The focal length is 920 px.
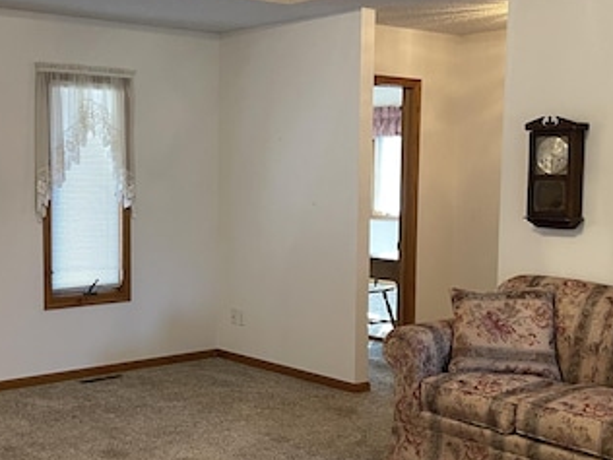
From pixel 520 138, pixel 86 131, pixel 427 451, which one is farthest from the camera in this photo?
pixel 86 131

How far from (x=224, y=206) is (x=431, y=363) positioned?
2.81m

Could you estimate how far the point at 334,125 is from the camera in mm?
5830

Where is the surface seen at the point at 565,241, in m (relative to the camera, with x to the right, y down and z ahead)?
(1.29, 0.06, 4.75)

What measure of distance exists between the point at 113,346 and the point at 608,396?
3380 millimetres

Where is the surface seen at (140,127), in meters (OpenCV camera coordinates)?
(-1.13, -0.70, 6.19)

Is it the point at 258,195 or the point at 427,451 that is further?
the point at 258,195

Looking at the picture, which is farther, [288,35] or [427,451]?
[288,35]

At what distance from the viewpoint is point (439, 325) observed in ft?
14.4

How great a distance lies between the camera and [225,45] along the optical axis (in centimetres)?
659

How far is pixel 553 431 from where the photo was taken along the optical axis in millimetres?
3709

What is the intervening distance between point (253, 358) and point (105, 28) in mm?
2468

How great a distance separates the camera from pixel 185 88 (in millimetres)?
6442

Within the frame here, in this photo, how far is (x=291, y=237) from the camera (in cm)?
616

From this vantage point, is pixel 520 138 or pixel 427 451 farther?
pixel 520 138

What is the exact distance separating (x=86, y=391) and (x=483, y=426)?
8.80ft

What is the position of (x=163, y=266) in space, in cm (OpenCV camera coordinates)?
(-101, 26, 639)

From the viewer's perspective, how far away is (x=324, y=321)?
5.91m

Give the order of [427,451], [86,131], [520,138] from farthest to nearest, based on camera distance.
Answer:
[86,131] > [520,138] > [427,451]

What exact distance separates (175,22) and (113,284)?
1802 mm

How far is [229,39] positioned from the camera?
21.5 feet

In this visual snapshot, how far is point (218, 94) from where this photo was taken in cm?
664

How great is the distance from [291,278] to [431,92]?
1.76 metres
